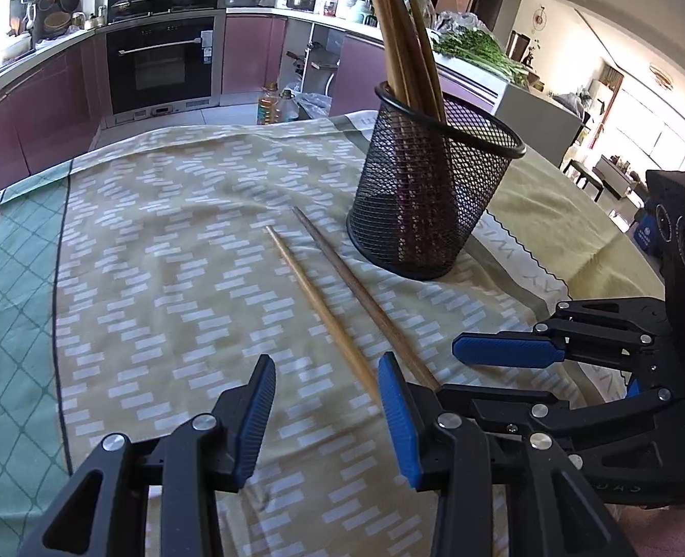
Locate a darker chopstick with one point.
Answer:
(354, 283)

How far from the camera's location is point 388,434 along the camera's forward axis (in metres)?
0.128

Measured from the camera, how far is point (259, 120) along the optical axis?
5.580 ft

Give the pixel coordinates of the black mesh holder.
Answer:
(431,196)

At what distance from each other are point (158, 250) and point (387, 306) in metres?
0.138

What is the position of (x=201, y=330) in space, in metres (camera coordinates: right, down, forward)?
(-0.068, 0.025, 0.141)

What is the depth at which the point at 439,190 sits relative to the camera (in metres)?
0.149

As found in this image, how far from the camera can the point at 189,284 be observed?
0.508 feet

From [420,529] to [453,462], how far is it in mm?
75

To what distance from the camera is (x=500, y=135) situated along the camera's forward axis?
0.165 m

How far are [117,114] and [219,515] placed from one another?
8.141 feet

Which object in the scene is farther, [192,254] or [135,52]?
[135,52]

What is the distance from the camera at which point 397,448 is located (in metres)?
0.082

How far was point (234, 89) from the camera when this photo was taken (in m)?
1.950

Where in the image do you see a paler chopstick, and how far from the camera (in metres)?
[318,309], 0.162 metres

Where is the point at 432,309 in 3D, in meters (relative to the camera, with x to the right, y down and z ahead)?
(0.053, 0.018, 0.179)

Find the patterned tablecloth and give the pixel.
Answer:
(160, 237)

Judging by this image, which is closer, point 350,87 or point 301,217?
point 301,217

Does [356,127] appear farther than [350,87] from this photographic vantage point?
No

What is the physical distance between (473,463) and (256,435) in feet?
0.200

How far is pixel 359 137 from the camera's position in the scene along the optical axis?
0.309 meters
